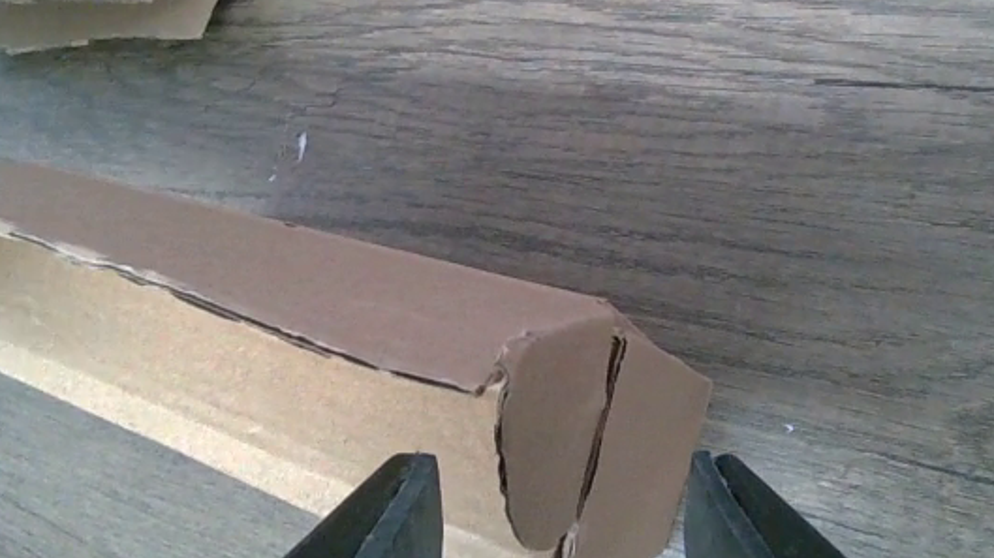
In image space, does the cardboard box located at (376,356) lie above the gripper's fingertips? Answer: yes
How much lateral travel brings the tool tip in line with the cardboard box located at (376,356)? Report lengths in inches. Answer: left 0.9 inches
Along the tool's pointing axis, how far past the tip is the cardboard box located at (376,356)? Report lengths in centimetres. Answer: 0.6 centimetres
